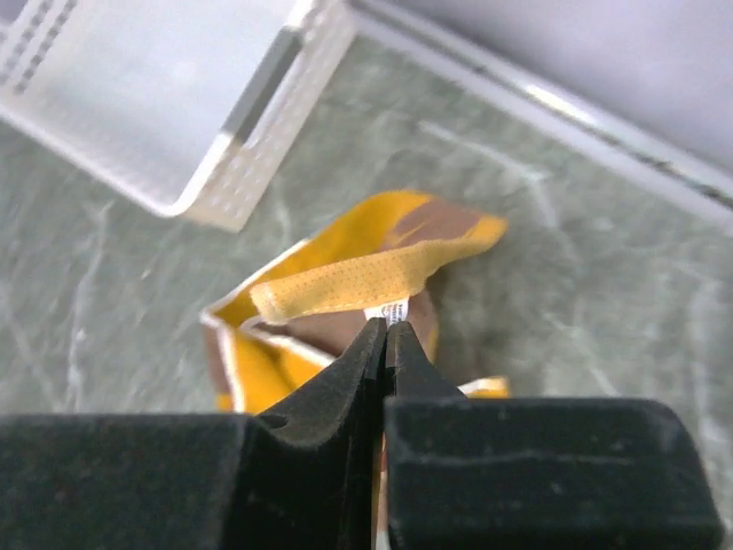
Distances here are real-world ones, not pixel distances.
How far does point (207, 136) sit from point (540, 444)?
44.7 cm

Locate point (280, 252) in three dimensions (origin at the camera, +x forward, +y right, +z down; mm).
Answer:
(392, -66, -17)

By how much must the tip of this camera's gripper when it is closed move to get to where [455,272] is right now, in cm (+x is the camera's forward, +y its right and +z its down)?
(19.5, 5.5, -2.0)

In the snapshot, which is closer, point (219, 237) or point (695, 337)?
point (695, 337)

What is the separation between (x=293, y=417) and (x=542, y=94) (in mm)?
340

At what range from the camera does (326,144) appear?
397mm

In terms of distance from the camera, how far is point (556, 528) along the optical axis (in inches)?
1.11

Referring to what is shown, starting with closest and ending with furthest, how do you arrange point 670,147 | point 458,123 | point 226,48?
point 670,147 < point 458,123 < point 226,48

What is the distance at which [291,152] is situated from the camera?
0.406 m

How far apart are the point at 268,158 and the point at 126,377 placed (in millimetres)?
210

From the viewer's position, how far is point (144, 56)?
0.474 metres

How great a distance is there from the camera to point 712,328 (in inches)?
11.30

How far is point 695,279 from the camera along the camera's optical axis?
295 millimetres

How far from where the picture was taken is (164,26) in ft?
1.553

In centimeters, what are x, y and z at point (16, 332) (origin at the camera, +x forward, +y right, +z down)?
(46.0, -30.6, 5.1)

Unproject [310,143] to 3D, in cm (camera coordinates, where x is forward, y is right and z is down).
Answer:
(40.2, -4.4, -10.5)

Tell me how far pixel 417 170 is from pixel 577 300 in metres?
0.148

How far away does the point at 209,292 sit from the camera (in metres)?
0.405

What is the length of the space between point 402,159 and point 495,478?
359 millimetres

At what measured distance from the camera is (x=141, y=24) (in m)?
0.483

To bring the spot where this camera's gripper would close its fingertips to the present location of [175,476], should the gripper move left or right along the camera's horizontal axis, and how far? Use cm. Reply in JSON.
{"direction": "left", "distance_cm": 1.9}

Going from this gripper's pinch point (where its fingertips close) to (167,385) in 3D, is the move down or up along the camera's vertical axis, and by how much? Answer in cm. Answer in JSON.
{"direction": "down", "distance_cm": 6.8}

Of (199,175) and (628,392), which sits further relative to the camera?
(199,175)

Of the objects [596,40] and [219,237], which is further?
[219,237]

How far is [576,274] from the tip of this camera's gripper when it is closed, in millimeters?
216

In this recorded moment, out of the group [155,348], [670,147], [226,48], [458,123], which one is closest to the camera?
[670,147]

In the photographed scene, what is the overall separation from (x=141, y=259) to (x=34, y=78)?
0.690ft
